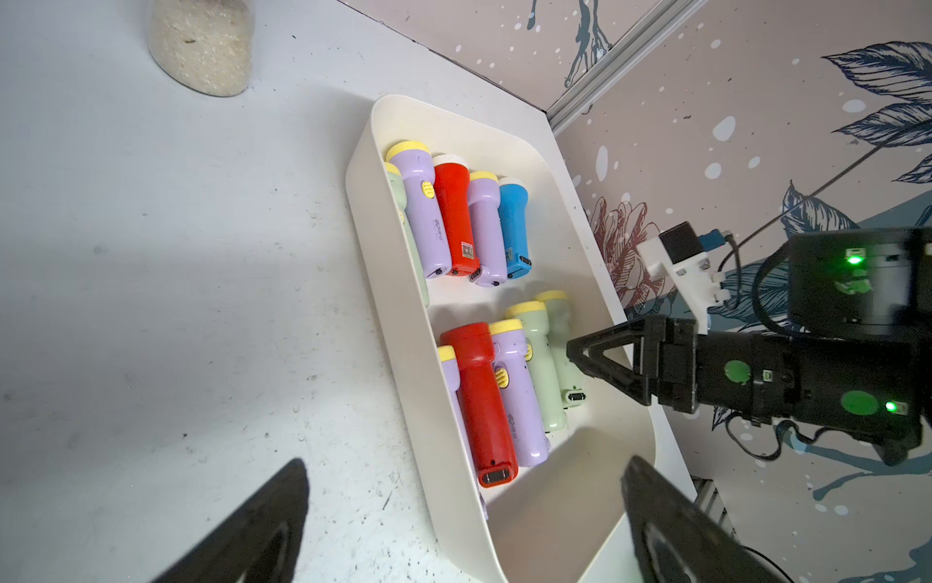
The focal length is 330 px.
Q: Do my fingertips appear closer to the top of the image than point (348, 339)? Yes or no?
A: No.
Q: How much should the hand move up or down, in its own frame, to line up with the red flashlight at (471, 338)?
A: Down: 7.4 centimetres.
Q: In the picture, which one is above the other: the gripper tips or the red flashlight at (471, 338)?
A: The red flashlight at (471, 338).
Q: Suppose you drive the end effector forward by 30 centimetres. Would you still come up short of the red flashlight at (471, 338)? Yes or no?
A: No.
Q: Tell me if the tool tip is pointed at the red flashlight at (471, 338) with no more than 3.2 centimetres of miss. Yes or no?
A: No.
